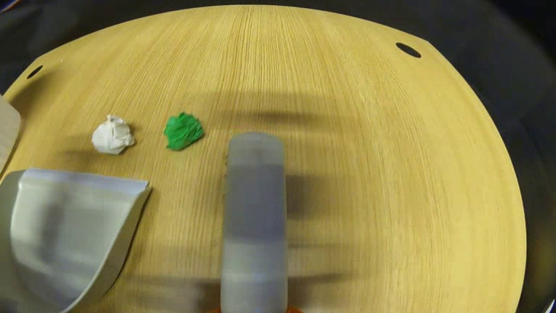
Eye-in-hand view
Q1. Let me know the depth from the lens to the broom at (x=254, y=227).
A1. Around 110 millimeters

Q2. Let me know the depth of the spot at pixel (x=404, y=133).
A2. Around 229 millimeters

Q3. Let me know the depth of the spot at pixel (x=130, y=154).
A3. Around 189 millimeters

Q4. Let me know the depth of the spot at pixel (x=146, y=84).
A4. Around 244 millimeters

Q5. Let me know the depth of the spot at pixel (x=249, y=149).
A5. Around 133 millimeters

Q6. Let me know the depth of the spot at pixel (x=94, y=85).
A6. Around 249 millimeters

